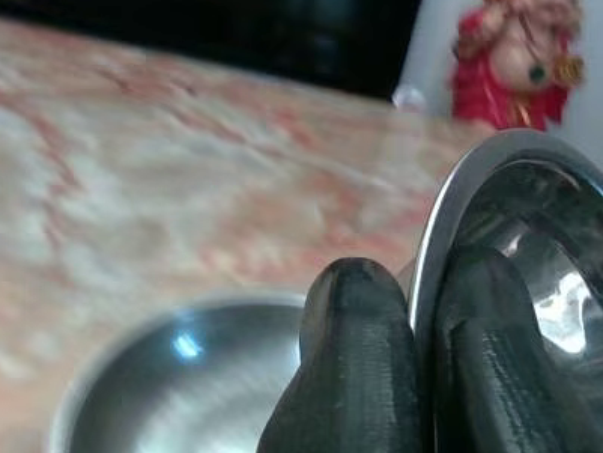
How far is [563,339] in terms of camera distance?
165 millimetres

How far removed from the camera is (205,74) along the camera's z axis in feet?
2.793

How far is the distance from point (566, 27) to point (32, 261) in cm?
129.1

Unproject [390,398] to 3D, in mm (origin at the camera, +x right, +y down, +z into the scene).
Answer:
(10, 18, 63)

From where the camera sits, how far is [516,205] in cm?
14.7

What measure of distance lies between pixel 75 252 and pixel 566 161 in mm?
317

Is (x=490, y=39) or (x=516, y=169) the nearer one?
(x=516, y=169)

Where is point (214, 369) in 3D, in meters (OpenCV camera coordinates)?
(-0.040, 0.067, 0.286)

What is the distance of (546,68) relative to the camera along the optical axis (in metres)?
1.282

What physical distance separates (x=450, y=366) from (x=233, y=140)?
0.580 m

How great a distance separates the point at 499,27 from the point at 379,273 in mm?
1303

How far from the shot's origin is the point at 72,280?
1.175ft

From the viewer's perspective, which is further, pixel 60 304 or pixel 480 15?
pixel 480 15

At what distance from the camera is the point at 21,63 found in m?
0.713

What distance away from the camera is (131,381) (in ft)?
0.845

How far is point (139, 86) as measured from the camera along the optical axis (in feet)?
2.399

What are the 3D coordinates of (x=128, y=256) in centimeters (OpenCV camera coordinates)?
(-10.8, 1.9, 39.3)

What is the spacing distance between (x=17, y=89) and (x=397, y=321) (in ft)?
2.107

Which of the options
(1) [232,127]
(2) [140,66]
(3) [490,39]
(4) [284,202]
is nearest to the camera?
(4) [284,202]

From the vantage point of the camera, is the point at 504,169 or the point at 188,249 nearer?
the point at 504,169

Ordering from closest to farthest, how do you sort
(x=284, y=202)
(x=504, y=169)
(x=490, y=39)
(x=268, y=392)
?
(x=504, y=169) < (x=268, y=392) < (x=284, y=202) < (x=490, y=39)

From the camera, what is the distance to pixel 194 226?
447mm

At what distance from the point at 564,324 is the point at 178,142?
0.482 meters
